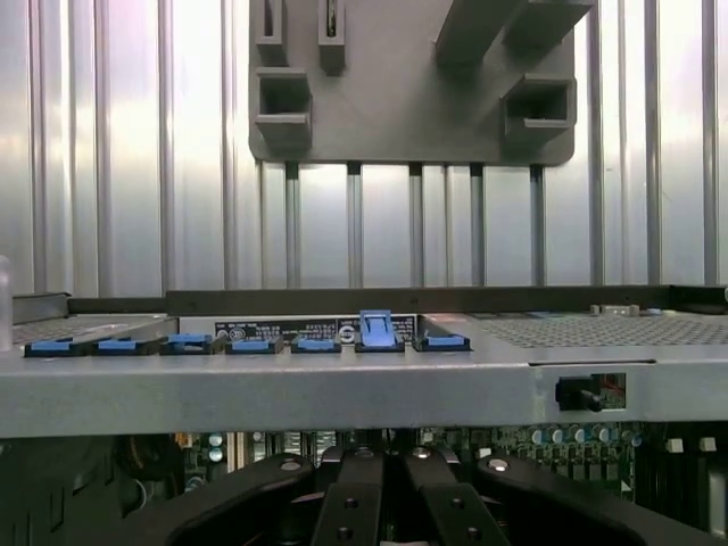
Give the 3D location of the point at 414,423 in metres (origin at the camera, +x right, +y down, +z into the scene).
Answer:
(0.014, 0.038, 0.118)

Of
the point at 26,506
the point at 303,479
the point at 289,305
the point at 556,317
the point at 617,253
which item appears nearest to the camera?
the point at 303,479

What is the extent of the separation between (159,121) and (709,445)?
38.4 cm

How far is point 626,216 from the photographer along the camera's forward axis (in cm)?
29.4

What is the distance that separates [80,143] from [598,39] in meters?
0.342

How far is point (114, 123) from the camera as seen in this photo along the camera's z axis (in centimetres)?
27.8

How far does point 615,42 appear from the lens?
295 mm

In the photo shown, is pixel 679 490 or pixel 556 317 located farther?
pixel 679 490

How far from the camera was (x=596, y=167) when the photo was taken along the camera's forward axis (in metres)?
0.294

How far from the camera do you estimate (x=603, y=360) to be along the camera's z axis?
0.406ft

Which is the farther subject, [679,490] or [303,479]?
[679,490]

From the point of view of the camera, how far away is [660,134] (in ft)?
0.971

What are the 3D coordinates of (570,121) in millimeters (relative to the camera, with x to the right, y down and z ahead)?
(116, -88, 248)

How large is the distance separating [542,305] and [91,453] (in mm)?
245

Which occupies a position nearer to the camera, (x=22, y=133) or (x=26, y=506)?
(x=26, y=506)

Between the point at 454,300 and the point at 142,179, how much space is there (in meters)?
0.207

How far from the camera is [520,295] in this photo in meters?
0.272

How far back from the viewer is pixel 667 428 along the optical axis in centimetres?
26.6

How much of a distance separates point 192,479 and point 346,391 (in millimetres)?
193

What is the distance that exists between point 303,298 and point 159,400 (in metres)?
0.157

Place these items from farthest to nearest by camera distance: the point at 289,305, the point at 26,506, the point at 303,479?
1. the point at 289,305
2. the point at 26,506
3. the point at 303,479

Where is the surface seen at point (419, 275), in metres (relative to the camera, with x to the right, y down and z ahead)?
(0.036, -0.002, 0.287)

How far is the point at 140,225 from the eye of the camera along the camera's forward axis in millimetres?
278
